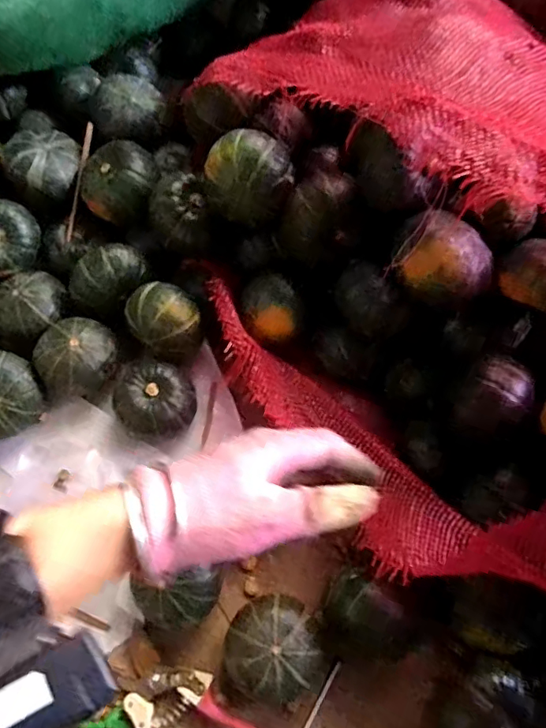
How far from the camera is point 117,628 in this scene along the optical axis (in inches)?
22.02

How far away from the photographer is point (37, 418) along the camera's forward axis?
63.4cm

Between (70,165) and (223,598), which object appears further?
(70,165)

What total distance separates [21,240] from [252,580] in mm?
490

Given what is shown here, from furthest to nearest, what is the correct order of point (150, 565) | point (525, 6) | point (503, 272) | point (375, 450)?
1. point (525, 6)
2. point (375, 450)
3. point (503, 272)
4. point (150, 565)

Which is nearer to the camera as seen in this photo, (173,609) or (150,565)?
(150,565)

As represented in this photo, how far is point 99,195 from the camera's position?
63.8 cm

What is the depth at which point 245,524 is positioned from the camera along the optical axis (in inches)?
10.00

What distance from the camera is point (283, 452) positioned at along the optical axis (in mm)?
289

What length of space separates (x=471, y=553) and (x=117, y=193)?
54.2cm

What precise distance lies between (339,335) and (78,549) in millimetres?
410

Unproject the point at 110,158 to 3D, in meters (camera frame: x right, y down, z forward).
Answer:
(-0.197, -0.248, 0.639)

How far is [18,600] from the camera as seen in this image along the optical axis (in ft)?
0.712

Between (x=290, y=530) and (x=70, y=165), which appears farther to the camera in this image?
(x=70, y=165)

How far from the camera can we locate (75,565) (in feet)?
0.777

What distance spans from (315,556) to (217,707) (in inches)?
6.74

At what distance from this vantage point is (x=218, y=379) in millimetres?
650

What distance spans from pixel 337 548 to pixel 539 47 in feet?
1.787

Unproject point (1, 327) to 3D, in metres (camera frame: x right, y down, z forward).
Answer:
(-0.329, -0.045, 0.643)

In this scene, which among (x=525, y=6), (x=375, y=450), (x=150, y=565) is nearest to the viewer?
(x=150, y=565)

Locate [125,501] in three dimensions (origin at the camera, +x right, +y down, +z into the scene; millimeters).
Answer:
(-69, 64, 247)

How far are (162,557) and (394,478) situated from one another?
0.335m

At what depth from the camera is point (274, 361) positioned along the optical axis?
0.593 m
